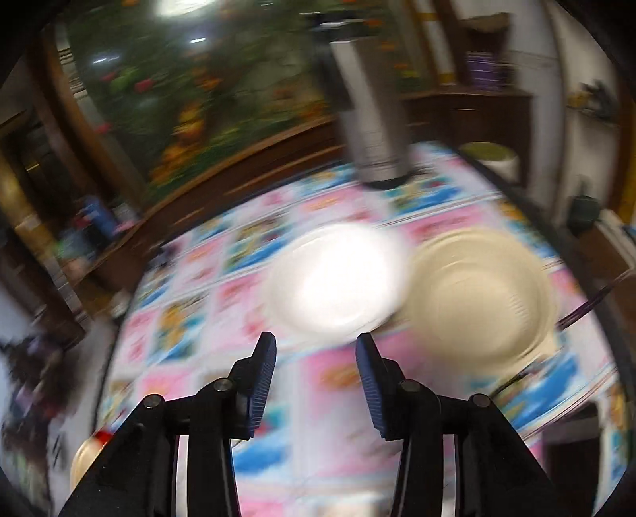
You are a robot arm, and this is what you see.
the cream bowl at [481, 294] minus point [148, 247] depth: -1.079 m.
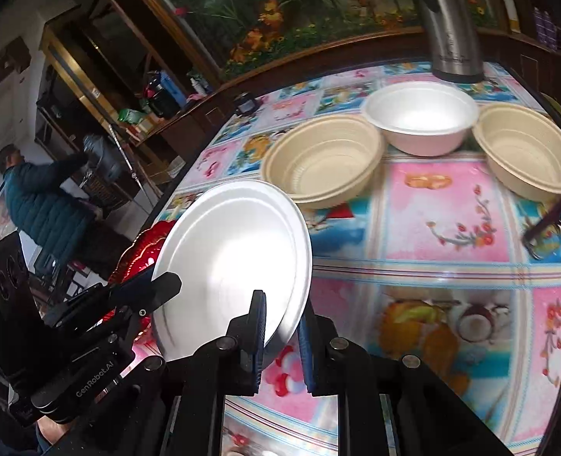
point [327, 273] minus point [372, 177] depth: -0.044 m.
